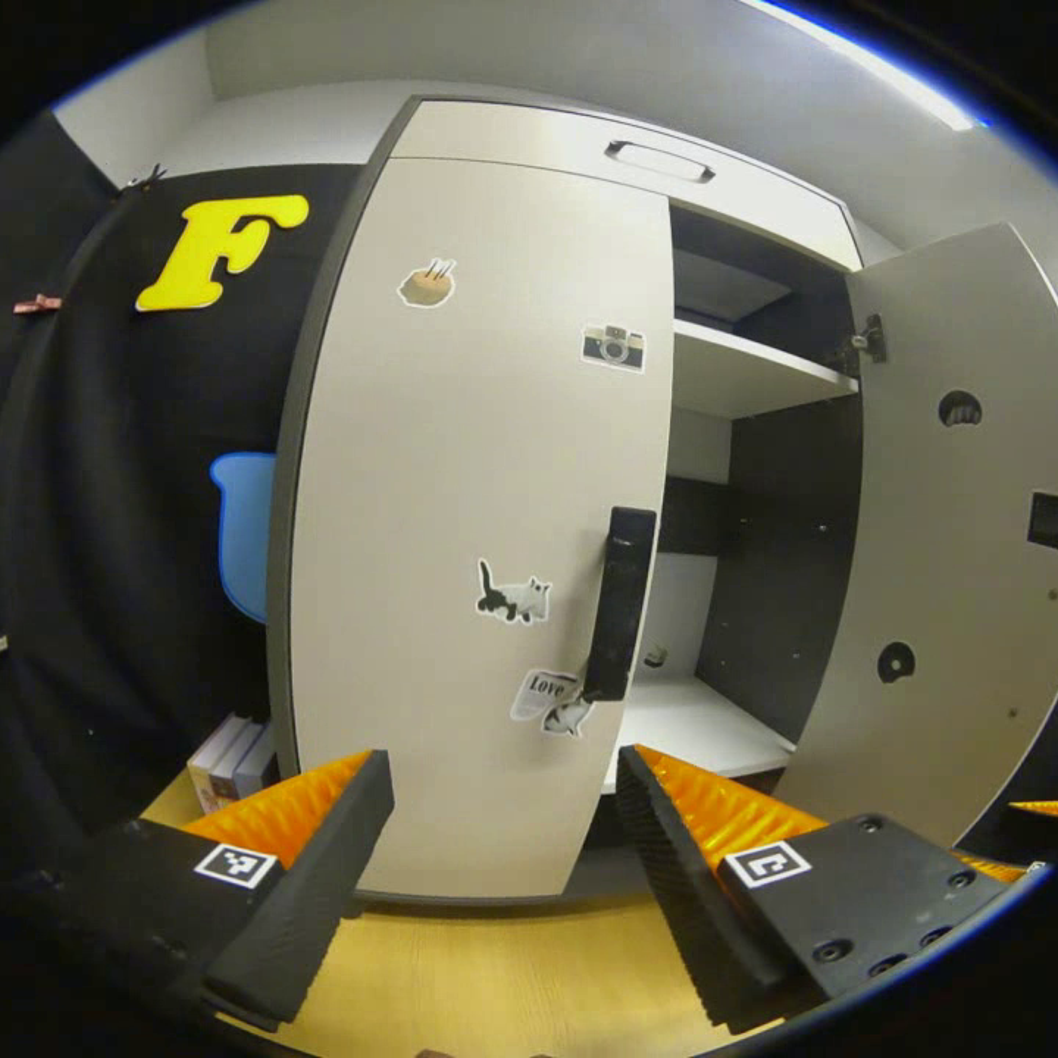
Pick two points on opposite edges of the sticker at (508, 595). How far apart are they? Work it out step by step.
True size ≈ 5.0 cm
Endpoints: (480, 586), (549, 609)
Size in the image = √((549 − 480)² + (609 − 586)²) = 73 px
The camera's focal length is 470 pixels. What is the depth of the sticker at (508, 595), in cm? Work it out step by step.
Depth = focal length × true size ÷ size in the image = 470 × 5.0 ÷ 73 = 32.2 cm
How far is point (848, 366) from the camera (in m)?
0.372
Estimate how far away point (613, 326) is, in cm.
30.3
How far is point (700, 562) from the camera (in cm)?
64.3
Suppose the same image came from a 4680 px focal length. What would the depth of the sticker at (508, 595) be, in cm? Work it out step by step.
Depth = focal length × true size ÷ size in the image = 4680 × 5.0 ÷ 73 = 320.5 cm
